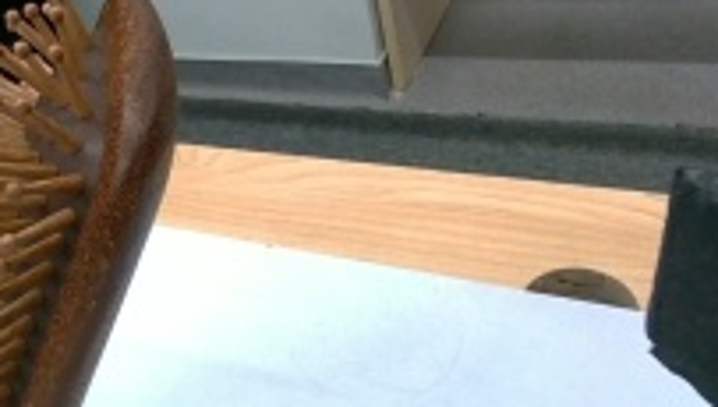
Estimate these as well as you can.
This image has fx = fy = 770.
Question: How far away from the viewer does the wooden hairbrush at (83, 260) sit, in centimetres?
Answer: 13.2 centimetres

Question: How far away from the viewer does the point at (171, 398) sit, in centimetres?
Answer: 33.7 centimetres

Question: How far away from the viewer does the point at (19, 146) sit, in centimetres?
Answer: 14.4 centimetres

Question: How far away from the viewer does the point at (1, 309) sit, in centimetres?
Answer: 14.2 centimetres

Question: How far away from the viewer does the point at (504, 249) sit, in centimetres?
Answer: 40.2 centimetres

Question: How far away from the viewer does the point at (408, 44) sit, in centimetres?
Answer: 159.8 centimetres

